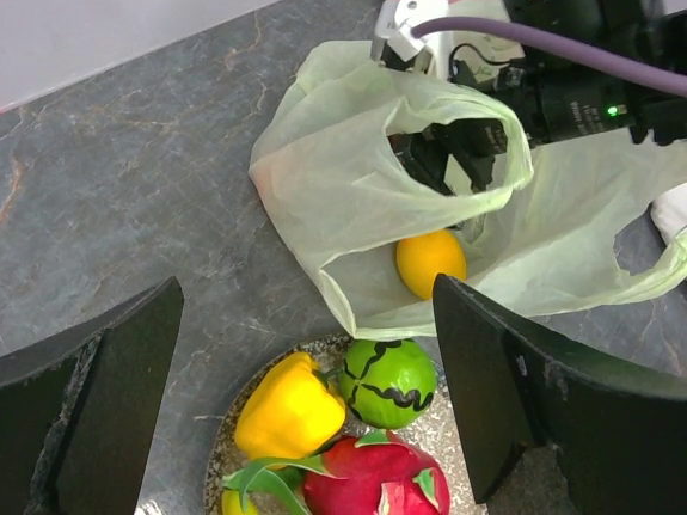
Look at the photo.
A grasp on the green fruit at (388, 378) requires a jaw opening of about 8.1 cm.
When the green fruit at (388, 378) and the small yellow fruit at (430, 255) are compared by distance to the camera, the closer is the green fruit.
